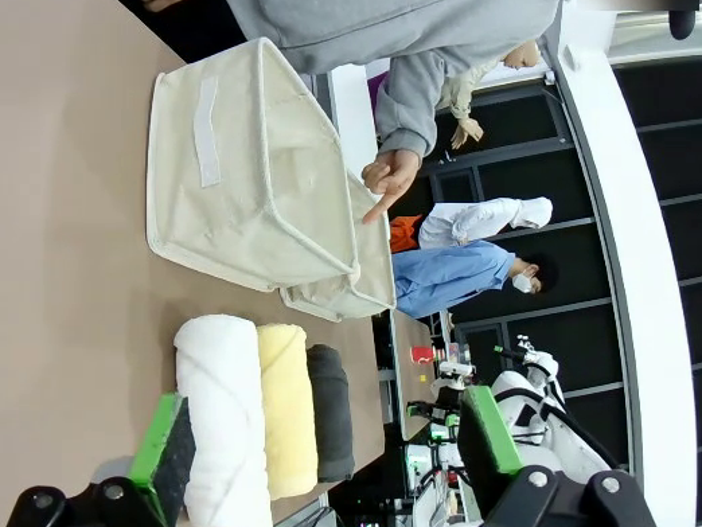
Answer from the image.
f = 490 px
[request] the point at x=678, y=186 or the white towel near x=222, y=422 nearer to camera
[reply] The white towel near x=222, y=422.
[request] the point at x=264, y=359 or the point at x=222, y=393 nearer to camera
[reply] The point at x=222, y=393.
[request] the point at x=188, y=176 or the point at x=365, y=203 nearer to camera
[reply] The point at x=188, y=176.
